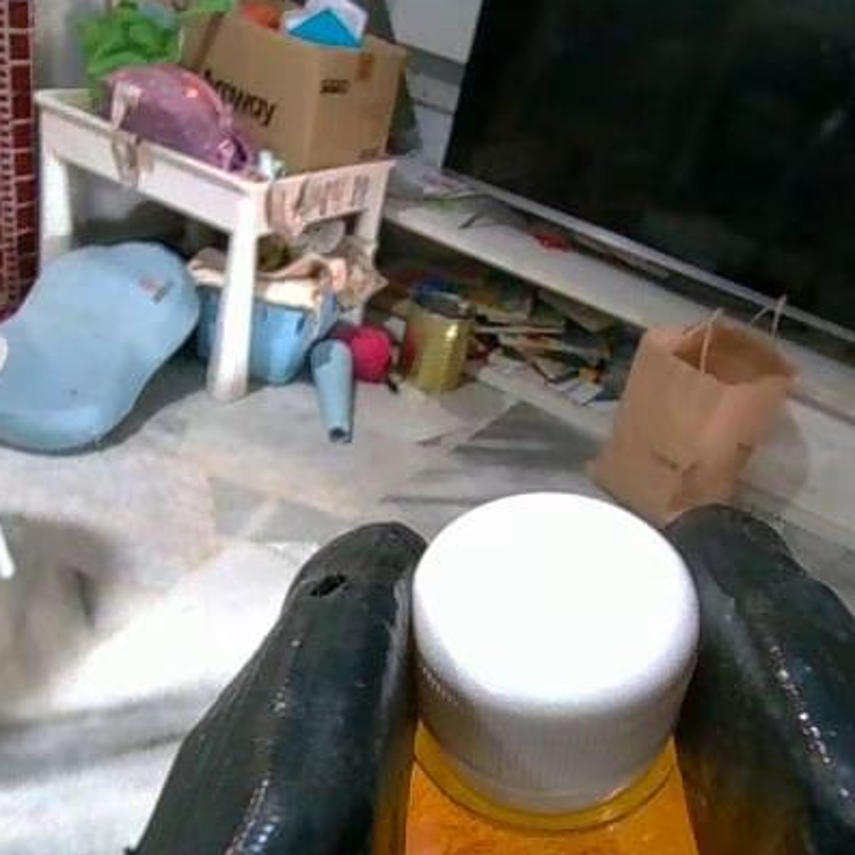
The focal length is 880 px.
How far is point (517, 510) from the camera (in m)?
0.086
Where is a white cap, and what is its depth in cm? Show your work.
Position in the image: (553, 603)
Endpoints: (557, 495), (557, 812)
Span in pixels = 812 - 495 = 317 px
Actual span ≈ 3.0 cm
Distance = focal length × actual span / span in pixels = 880 × 3.0 / 317 = 8.3 cm
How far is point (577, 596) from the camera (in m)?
0.078
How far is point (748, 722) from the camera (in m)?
0.067
